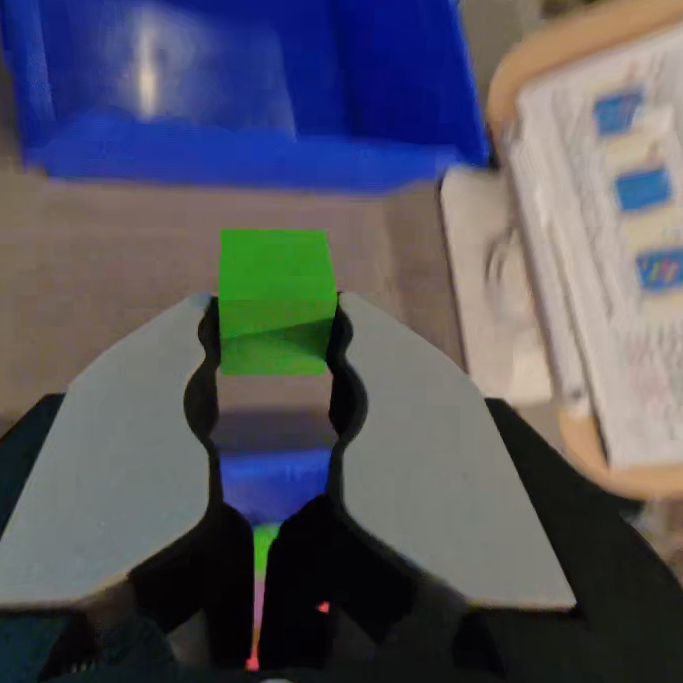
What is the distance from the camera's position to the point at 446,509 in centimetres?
7.7

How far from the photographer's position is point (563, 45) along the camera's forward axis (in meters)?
0.412

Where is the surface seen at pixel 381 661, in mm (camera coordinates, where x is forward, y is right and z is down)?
(58, 4, 33)

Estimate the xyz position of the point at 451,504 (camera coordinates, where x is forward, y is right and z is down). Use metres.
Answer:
(0.078, 0.014, 0.022)

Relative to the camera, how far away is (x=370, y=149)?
330 millimetres

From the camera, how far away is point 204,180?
353mm

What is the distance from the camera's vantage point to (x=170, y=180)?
342 mm

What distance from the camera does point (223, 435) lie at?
351 mm

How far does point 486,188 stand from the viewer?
56.4cm

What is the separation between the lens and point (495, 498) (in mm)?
80

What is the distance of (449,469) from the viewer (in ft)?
0.274
